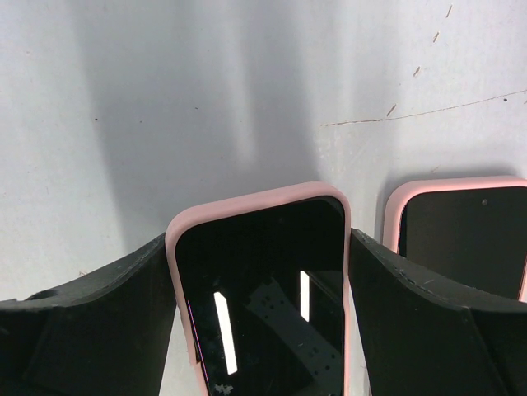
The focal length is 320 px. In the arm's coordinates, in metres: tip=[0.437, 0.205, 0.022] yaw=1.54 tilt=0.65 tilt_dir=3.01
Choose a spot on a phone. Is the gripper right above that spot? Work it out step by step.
Phone: pixel (258, 260)
Going straight down, the gripper lands at: (264, 237)
Error right in the image ≈ -0.004 m
Error up in the image ≈ -0.003 m
Image right, in the arm's axes = (cos(yaw), sin(yaw)) = (cos(1.54), sin(1.54)) = (0.031, 1.000)
Image up, in the arm's axes = (-sin(yaw), cos(yaw)) = (-1.000, 0.031)
Move = error right × image right + error up × image up = -0.004 × (0.031, 1.000) + (-0.003) × (-1.000, 0.031) = (0.003, -0.004) m
Target = tip + move = (0.437, 0.205) + (0.003, -0.004) = (0.440, 0.201) m
Distance to move = √(0.003² + (-0.004)²) = 0.005 m
Lined up (within 0.02 m)? 0.005 < 0.02, so yes
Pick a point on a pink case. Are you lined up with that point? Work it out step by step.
Pink case: pixel (202, 214)
Going straight down, the gripper lands at: (264, 237)
Error right in the image ≈ -0.026 m
Error up in the image ≈ 0.017 m
Image right, in the arm's axes = (cos(yaw), sin(yaw)) = (cos(1.54), sin(1.54)) = (0.031, 1.000)
Image up, in the arm's axes = (-sin(yaw), cos(yaw)) = (-1.000, 0.031)
Move = error right × image right + error up × image up = -0.026 × (0.031, 1.000) + 0.017 × (-1.000, 0.031) = (-0.018, -0.025) m
Target = tip + move = (0.437, 0.205) + (-0.018, -0.025) = (0.419, 0.180) m
Distance to move = √((-0.018)² + (-0.025)²) = 0.031 m
Lined up (within 0.02 m)? 0.031 ≥ 0.02, so no
